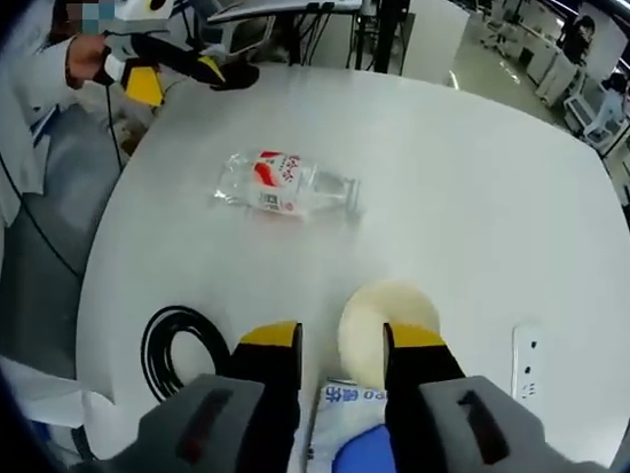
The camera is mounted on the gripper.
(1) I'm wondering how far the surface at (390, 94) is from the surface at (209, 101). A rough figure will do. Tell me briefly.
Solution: It's about 13 in.
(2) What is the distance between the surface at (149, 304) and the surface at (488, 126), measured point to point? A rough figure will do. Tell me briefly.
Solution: Around 23 in, point to point.
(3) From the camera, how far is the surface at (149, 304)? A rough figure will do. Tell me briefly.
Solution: Estimated at 9 in.
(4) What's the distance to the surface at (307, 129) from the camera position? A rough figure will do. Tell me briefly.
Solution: Around 12 in.
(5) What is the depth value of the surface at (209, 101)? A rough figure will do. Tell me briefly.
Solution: It's 14 in away.
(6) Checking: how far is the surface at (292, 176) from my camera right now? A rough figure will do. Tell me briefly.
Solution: Looks like 8 in.
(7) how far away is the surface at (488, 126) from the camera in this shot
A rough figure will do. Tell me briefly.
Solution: Maybe 13 in.
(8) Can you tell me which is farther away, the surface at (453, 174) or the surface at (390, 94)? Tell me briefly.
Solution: The surface at (390, 94), by depth.
